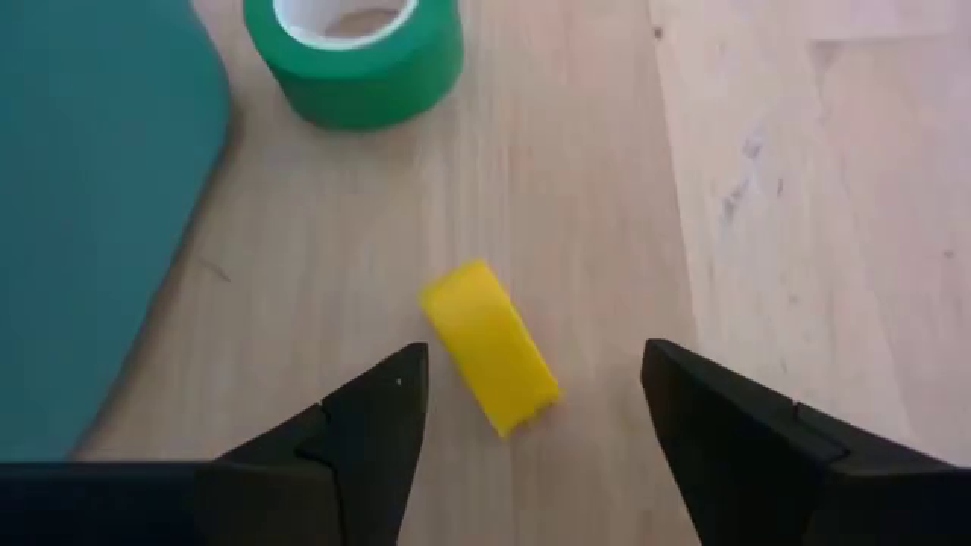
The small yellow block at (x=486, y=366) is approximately 17 millimetres in width.
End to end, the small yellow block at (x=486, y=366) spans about 37 millimetres.
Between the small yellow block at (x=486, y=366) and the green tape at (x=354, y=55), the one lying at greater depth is the green tape.
